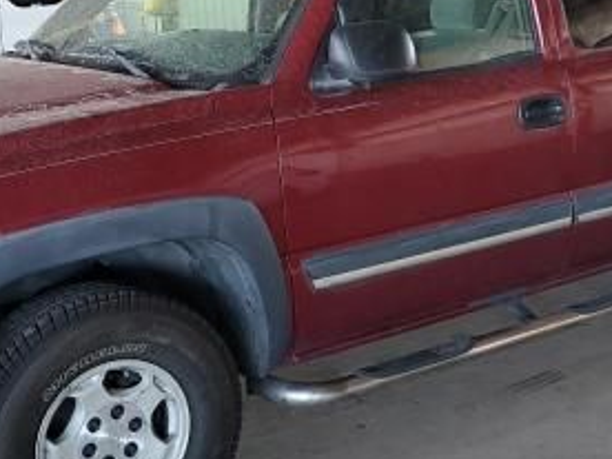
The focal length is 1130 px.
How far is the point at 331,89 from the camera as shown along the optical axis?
3.22m

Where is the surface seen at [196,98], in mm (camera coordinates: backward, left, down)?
(-3053, 295, -351)

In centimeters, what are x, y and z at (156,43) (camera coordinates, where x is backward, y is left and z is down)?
(-359, 47, -59)

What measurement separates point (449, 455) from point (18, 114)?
1.77 metres

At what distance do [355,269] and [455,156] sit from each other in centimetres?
48

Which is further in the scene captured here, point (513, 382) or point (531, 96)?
point (513, 382)

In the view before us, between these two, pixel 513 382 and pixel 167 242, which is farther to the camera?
pixel 513 382

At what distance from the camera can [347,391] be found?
10.9 ft

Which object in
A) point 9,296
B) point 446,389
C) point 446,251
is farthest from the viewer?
point 446,389

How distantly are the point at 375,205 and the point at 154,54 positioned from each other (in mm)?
838

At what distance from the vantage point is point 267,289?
3146 millimetres

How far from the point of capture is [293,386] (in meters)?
3.30

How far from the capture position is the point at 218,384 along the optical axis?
3108mm

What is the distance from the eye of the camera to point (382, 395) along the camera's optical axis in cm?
424

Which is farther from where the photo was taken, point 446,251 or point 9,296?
point 446,251

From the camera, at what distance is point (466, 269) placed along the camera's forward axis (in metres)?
3.63

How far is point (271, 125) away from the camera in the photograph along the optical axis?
3.11 meters

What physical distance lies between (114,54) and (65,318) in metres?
1.07

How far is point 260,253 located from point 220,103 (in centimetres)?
42

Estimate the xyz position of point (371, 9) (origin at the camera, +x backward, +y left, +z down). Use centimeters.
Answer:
(-343, -20, -66)

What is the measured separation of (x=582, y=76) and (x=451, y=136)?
2.02 ft

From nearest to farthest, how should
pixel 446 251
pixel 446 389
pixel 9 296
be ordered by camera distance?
pixel 9 296 → pixel 446 251 → pixel 446 389

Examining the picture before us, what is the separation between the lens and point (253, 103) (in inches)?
122
